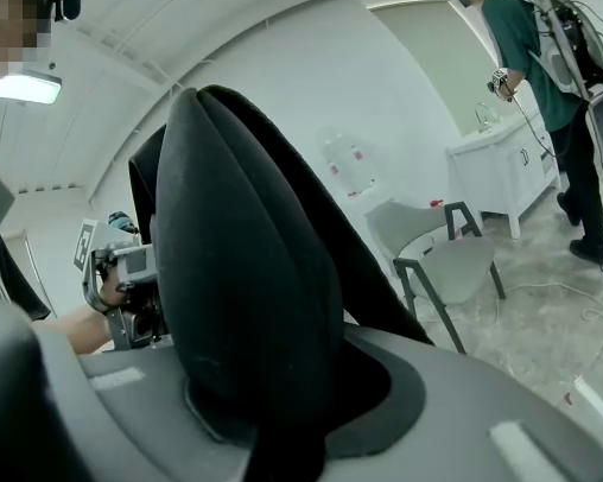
Operator: Tell me the depth offset from the chair at 444,253 to the point at 402,186. I need it in centimeters.
Robot: 55cm.
Operator: Tell me the depth offset from the point at 407,213 to the point at 427,120. I need it in centimeters.
Robot: 27cm.
Operator: Tell me the distance from the viewpoint to the point at 383,152. I need it in centimeters.
Robot: 133cm.
Operator: Find the distance between the point at 470,163 and the camera. I need it in centimeters.
Robot: 109cm.
Operator: Is the separation between the point at 448,138 and the camera under 50cm? Return a boolean.
Robot: False
Operator: What distance separates the point at 427,120 from the chair at 444,253 in centimeters?
Robot: 127cm.
Operator: Need depth of the point at 438,140 from the camera. I need it in centimeters.
Robot: 125cm.
Operator: Next, the distance between the point at 402,186 and the point at 470,163. I need it in centimeters.
Robot: 65cm.
